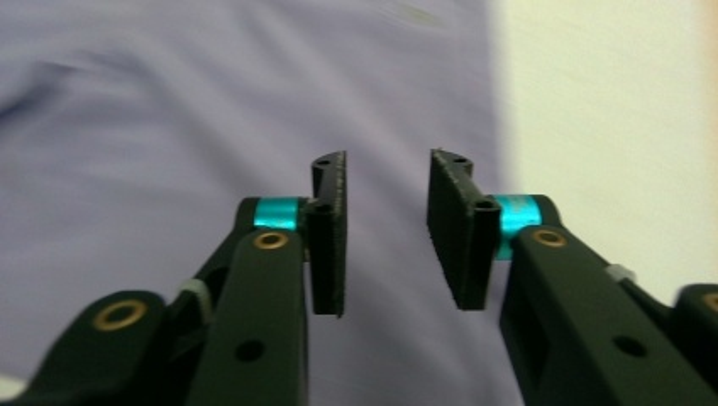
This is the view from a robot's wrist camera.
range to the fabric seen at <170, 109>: 18.4cm
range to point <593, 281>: 6.3cm
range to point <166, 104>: 18.6cm
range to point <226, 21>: 22.3cm
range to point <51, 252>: 14.6cm
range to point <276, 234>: 7.7cm
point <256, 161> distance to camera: 16.3cm
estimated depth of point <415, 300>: 12.5cm
